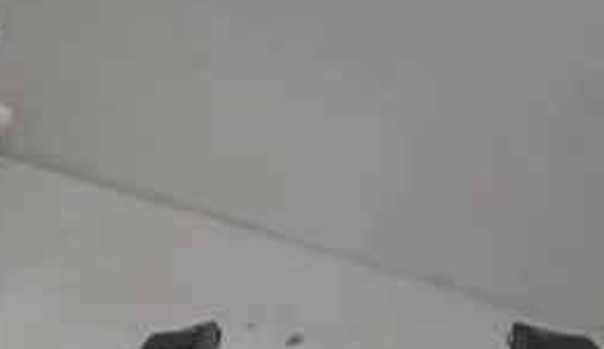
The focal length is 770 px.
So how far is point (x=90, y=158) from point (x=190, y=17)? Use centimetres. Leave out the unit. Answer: 15.0
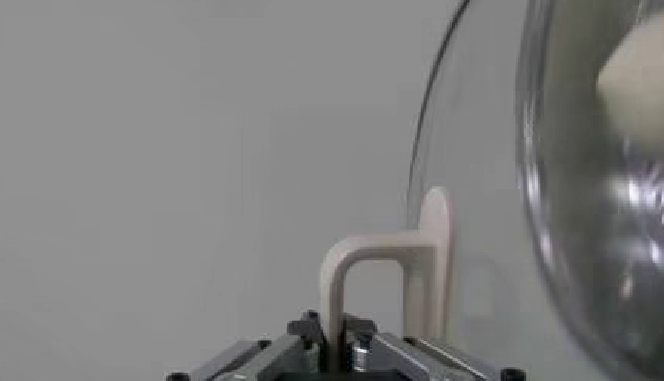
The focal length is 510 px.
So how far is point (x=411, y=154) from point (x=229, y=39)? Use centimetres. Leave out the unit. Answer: 22.0
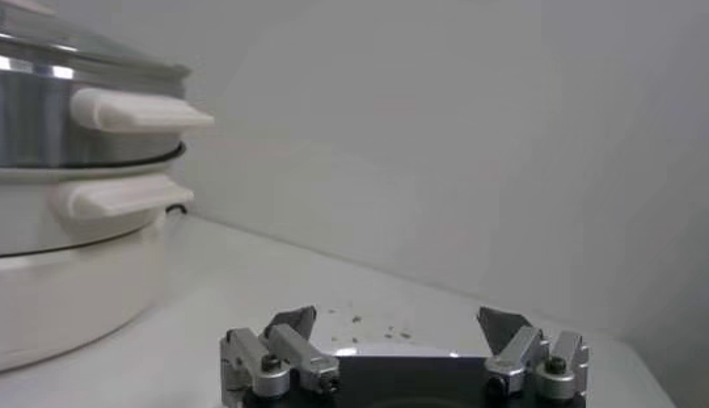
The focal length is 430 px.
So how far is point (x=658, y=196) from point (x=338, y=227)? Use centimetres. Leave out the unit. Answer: 40.6
